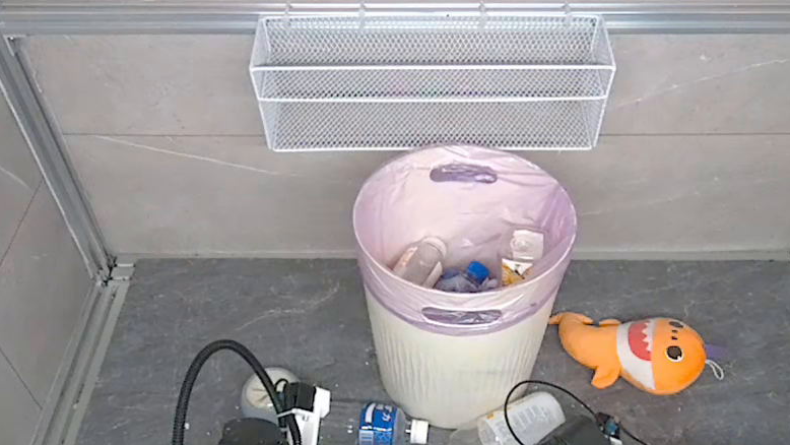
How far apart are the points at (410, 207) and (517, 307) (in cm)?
25.0
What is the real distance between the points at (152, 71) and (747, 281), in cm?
96.1
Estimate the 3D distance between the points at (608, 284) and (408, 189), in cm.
41.6
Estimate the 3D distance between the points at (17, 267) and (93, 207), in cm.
19.5
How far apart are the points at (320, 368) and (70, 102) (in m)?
0.52
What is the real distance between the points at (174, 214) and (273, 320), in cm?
24.2
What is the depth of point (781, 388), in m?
1.07
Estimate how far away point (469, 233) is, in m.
1.03
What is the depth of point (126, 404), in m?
1.05
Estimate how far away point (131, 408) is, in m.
1.05
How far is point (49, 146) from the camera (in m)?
1.05
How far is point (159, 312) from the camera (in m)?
1.16
